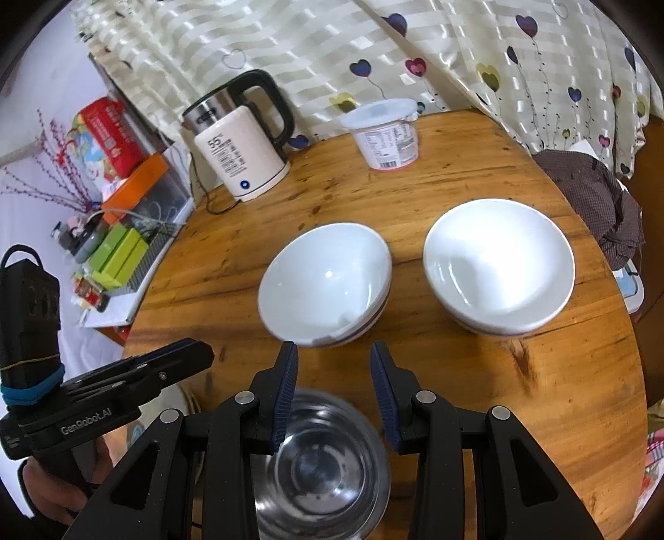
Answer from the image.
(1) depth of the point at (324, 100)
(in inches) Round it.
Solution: I'd say 18 in.
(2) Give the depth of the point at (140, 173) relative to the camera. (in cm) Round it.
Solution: 54 cm, roughly.
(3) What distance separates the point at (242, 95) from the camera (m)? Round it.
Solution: It's 0.37 m away.
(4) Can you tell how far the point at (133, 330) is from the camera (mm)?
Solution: 411 mm.
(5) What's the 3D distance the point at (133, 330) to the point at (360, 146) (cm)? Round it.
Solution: They're about 55 cm apart.
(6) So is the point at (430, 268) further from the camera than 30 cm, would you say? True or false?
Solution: False.
